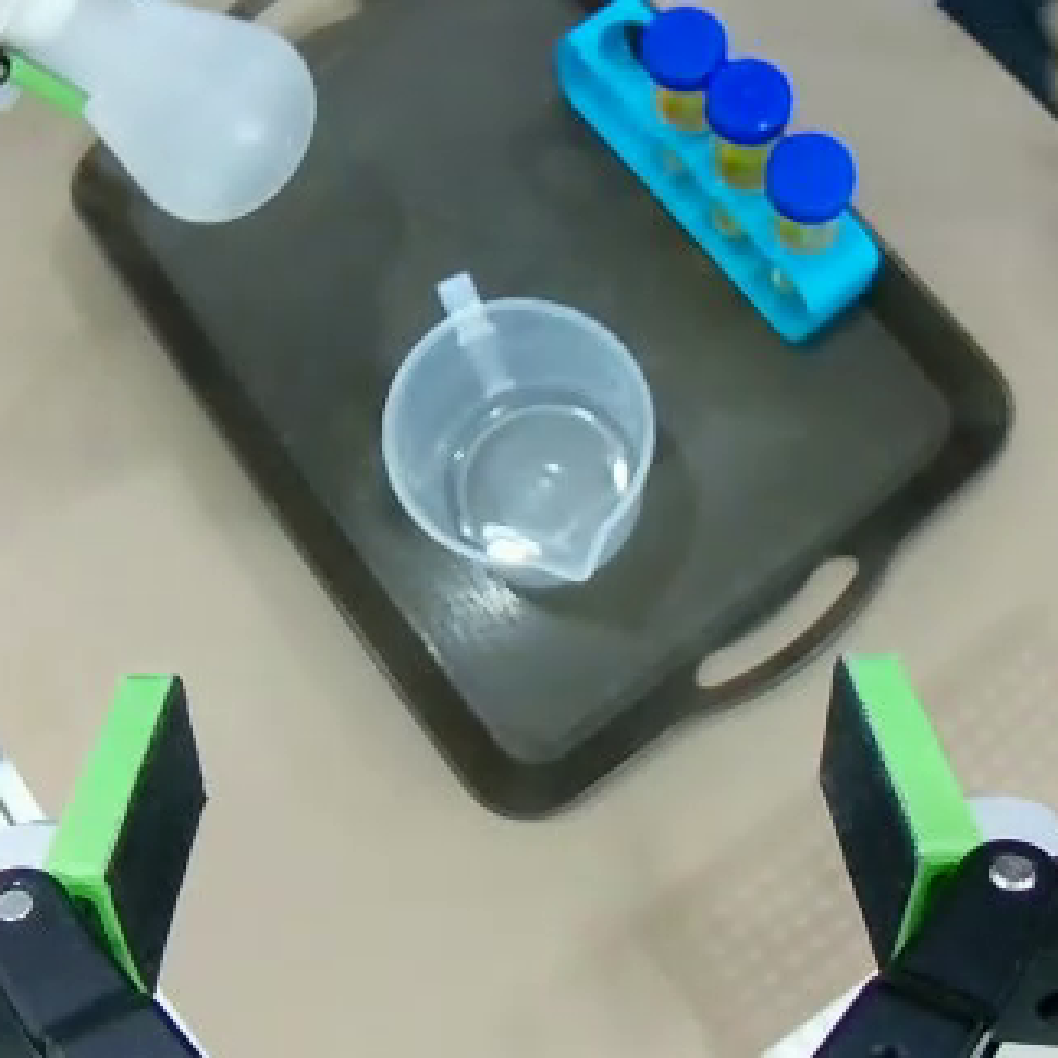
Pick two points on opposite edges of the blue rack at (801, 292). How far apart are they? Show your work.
Physical span ≈ 17.1 cm
Edges: (575, 28), (848, 305)
Span in the image = √((848 - 575)² + (305 - 28)²) = 389 px
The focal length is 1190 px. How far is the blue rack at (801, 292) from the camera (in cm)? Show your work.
Distance from the camera = focal length × physical span / span in the image = 1190 × 17.1 / 389 = 52.3 cm
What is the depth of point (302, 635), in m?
0.52
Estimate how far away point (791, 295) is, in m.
0.49
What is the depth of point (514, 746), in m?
0.49
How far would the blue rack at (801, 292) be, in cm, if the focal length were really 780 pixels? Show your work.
Distance from the camera = focal length × physical span / span in the image = 780 × 17.1 / 389 = 34.3 cm
